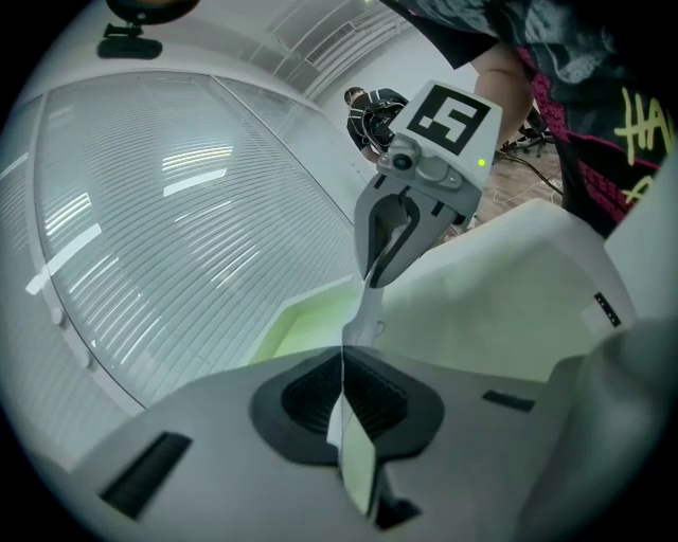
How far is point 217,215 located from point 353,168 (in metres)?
1.35

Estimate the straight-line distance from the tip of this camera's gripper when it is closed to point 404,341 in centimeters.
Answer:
10.8

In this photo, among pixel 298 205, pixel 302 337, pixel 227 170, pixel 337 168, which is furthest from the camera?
pixel 337 168

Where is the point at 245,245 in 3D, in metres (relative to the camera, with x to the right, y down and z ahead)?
(-0.267, -0.069, 0.406)

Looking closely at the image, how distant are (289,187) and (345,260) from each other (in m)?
0.40

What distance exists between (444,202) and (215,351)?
1.456ft

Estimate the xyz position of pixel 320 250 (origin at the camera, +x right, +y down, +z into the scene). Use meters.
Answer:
(-0.080, -0.077, 0.622)

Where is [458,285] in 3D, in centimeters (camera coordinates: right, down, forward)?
(16.2, 2.2, 19.3)

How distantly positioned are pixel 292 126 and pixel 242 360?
4.279 feet

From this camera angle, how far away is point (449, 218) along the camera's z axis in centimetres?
12.1

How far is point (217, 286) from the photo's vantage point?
316 mm

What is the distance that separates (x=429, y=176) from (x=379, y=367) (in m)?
0.15

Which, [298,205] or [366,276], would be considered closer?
[366,276]

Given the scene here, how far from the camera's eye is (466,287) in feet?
0.60

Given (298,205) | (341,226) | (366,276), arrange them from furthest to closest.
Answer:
(341,226), (298,205), (366,276)

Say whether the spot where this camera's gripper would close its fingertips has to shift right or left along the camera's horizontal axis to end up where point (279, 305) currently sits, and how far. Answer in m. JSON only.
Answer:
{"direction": "left", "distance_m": 0.178}

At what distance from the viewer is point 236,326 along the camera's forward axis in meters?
0.32

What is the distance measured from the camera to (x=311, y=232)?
623mm

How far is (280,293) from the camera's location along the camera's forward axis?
0.44 m

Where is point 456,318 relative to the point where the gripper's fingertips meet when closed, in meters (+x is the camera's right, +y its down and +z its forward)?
(0.129, 0.004, 0.052)

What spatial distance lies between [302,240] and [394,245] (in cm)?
47.7

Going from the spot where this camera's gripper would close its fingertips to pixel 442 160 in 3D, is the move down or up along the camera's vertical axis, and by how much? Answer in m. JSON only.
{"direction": "up", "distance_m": 0.152}

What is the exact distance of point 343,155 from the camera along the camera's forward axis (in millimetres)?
1349

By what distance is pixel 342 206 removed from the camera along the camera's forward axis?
835 mm

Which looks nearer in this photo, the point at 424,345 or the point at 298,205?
the point at 424,345

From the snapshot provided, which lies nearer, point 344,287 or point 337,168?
point 344,287

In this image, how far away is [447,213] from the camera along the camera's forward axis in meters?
0.12
